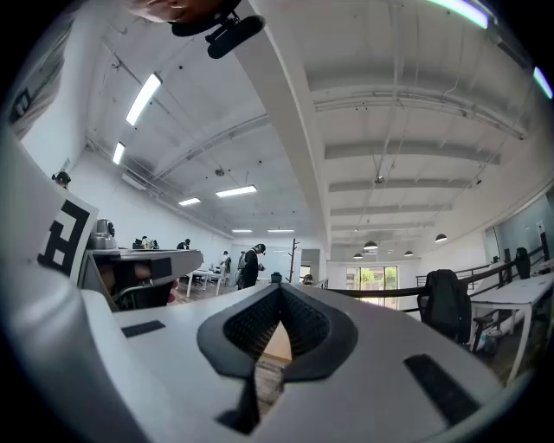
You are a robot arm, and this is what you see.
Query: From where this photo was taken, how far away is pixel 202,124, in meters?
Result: Approximately 2.10 m.
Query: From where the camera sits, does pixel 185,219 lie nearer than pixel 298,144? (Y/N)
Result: N
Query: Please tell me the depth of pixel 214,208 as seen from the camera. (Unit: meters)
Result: Close to 6.38 m.
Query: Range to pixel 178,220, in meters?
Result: Looks like 5.39 m.
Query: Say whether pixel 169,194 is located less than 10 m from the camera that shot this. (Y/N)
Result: Y
